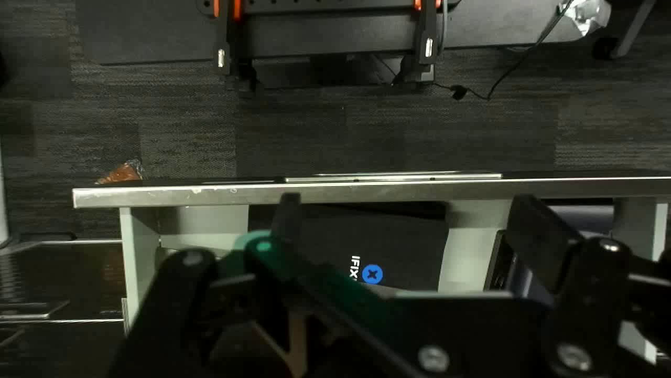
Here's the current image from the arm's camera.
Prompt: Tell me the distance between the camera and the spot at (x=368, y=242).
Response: 40.8 cm

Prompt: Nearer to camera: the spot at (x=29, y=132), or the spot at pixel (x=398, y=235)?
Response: The spot at pixel (x=398, y=235)

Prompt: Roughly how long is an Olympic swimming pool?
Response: 50 metres

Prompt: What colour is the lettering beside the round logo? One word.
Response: White

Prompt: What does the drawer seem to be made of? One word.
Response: Metal

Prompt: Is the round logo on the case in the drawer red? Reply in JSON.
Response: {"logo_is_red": false, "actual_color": "blue"}

